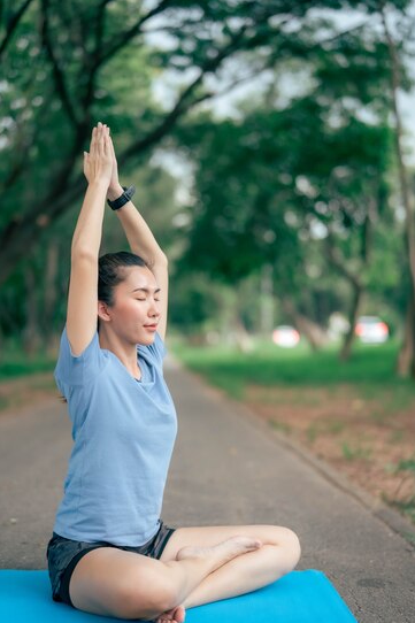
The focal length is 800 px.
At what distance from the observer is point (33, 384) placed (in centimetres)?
2058

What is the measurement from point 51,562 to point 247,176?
19.7m

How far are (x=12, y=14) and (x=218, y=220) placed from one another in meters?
12.8

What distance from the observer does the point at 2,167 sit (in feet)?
76.3

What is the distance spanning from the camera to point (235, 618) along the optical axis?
3.66 metres

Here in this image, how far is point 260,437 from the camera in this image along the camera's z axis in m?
10.7

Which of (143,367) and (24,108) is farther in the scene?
(24,108)

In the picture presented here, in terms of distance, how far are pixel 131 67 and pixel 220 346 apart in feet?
177

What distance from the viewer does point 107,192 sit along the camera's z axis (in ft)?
12.7

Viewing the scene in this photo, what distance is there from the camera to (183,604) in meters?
3.68

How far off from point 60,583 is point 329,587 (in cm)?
139

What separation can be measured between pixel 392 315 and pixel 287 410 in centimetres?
5057

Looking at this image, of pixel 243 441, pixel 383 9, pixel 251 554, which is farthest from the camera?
pixel 383 9

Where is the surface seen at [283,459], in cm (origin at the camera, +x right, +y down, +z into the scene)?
(83, 162, 875)

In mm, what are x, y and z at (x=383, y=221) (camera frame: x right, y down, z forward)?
(6689, -3431, 30543)

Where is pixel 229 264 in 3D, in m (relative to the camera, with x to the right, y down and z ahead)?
(0.67, -1.43, 24.65)

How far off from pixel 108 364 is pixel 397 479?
182 inches

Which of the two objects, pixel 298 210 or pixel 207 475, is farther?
pixel 298 210

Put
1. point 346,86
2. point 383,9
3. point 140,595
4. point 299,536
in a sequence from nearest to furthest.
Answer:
point 140,595 < point 299,536 < point 383,9 < point 346,86

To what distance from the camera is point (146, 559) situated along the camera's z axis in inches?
136

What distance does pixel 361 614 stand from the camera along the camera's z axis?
3.79 m

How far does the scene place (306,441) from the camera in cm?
1011

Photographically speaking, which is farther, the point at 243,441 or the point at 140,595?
the point at 243,441
